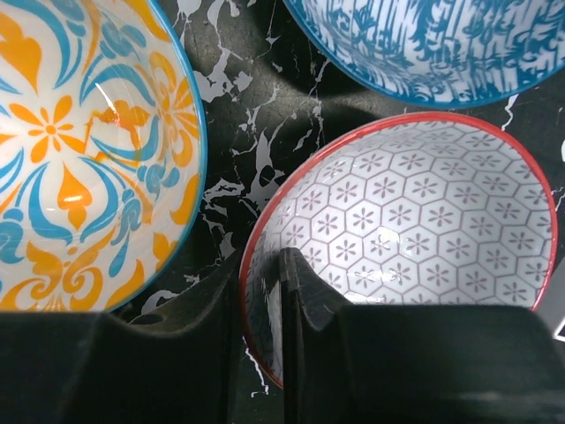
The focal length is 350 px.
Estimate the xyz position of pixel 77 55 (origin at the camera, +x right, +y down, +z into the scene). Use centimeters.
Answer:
(-7.2, -5.6, 12.1)

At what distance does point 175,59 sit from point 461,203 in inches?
4.97

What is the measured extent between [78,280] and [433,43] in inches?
6.05

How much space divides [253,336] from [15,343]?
0.102 meters

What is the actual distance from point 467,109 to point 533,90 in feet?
0.113

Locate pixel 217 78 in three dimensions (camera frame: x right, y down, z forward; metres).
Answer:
(-0.027, -0.056, 0.141)

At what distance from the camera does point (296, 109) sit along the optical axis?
0.150m

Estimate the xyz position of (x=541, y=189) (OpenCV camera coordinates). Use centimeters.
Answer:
(10.2, -1.0, 13.5)

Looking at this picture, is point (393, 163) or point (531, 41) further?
point (393, 163)

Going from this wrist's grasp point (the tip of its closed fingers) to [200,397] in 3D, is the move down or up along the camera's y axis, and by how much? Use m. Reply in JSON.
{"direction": "down", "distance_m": 0.017}

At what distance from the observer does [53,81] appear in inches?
4.90

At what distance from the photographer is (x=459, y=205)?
150 mm

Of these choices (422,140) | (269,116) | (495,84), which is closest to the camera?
(495,84)

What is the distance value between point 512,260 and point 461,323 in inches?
5.56

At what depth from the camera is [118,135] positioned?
0.133m

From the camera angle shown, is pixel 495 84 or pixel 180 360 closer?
pixel 180 360

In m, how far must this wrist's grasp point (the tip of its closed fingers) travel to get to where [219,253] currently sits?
0.029

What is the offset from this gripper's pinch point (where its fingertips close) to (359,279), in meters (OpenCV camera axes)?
(0.044, 0.014, 0.015)

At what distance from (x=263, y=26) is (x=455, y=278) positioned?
0.449 ft

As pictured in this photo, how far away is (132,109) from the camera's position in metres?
0.128

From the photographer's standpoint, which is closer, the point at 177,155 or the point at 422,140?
the point at 177,155

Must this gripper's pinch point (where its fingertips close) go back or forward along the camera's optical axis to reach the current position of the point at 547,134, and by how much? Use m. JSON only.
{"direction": "forward", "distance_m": 0.023}

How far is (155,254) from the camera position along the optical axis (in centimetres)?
10.9

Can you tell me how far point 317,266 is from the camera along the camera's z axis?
6.28 inches

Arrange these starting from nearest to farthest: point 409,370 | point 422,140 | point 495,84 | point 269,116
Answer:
point 409,370
point 495,84
point 422,140
point 269,116

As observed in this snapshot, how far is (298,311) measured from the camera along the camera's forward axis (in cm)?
8.1

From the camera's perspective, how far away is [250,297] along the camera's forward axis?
4.91 inches
